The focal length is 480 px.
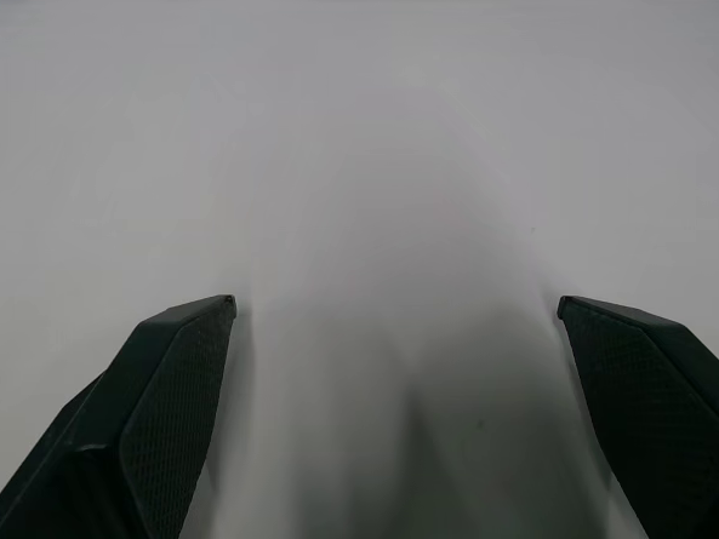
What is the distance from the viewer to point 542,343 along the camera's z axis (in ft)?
0.34

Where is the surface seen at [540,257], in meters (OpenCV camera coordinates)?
(0.046, -0.003, 0.122)

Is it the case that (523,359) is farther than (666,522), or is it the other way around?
(523,359)

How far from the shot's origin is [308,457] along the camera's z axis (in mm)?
88

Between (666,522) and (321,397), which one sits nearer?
(666,522)

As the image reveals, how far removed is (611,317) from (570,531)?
0.04 meters

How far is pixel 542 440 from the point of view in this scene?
0.09 m

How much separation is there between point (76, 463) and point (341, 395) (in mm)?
51

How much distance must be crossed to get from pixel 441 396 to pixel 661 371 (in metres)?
0.04

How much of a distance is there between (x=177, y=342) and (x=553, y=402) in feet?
0.23

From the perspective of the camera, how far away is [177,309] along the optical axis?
0.08 metres

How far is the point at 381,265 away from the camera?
119 mm

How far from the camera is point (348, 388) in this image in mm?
97

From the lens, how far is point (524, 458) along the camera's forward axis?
0.09 metres

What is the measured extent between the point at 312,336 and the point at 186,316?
0.03m

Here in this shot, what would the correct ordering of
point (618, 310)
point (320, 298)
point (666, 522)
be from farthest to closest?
point (320, 298) → point (618, 310) → point (666, 522)

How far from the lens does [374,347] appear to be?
0.10m

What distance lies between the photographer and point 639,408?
0.236ft

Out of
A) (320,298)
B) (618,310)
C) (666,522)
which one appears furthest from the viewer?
(320,298)

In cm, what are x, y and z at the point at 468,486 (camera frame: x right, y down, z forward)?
(2.0, 3.9, 8.5)

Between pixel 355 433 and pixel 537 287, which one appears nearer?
pixel 355 433

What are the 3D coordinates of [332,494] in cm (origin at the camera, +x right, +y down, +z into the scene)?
(-0.5, 4.0, 8.4)
